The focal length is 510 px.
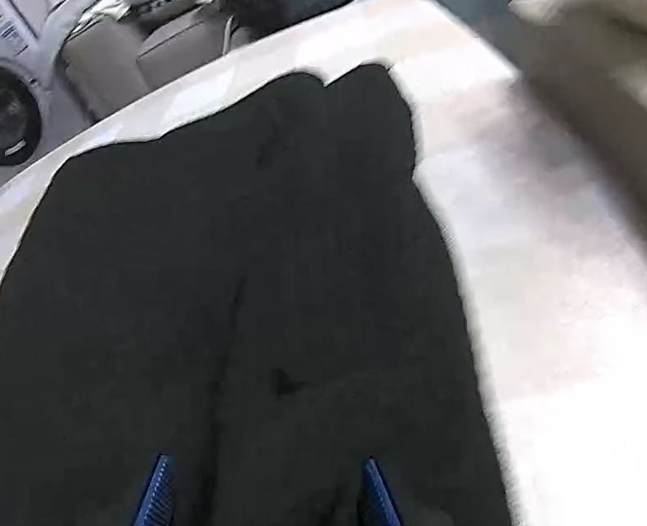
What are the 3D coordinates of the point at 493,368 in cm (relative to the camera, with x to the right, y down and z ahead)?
(6.2, 3.6, 17.5)

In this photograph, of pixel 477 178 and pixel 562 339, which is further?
pixel 477 178

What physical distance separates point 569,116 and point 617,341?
0.533ft

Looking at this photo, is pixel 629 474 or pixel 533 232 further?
pixel 533 232

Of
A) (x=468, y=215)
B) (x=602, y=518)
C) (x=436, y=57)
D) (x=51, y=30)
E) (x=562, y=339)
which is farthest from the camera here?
(x=51, y=30)

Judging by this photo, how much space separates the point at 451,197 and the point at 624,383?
5.18 inches

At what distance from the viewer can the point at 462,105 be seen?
314 mm

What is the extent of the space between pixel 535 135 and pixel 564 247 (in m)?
0.094

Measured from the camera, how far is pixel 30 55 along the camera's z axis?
1770 millimetres

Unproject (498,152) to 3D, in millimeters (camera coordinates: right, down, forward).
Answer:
(97, -63, 267)

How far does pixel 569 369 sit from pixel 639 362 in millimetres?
28

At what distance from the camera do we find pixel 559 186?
0.231m

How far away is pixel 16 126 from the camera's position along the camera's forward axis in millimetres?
1935

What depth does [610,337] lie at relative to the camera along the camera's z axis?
6.44 inches

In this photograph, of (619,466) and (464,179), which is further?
(464,179)

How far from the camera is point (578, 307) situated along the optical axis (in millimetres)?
178

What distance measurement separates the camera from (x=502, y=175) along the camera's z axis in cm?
25.2

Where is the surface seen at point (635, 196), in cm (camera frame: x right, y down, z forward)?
(14.9, -3.7, 21.0)

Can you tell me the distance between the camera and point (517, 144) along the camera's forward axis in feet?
0.873

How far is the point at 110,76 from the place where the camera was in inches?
64.83

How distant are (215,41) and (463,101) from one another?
1527 millimetres

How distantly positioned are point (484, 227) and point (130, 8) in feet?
6.193

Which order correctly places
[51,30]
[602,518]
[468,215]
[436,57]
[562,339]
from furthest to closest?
[51,30] → [436,57] → [468,215] → [562,339] → [602,518]
